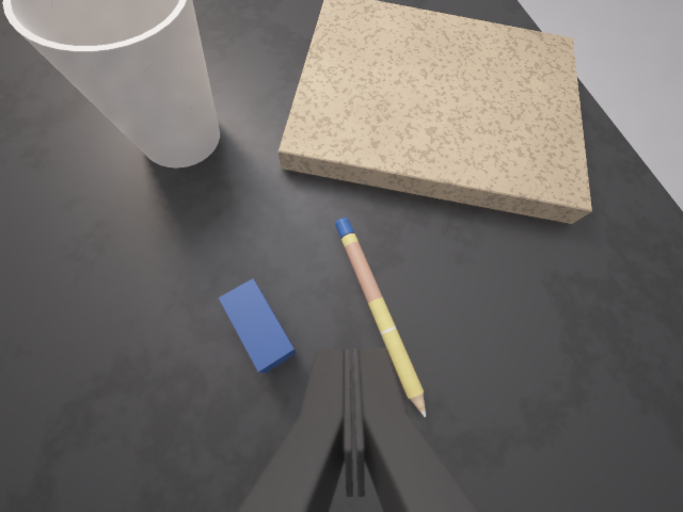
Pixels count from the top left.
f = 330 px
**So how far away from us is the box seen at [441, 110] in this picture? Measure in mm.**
About 244 mm

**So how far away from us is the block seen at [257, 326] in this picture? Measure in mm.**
About 176 mm

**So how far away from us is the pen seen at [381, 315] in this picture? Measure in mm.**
About 198 mm

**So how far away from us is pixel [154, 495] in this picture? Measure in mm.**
About 167 mm

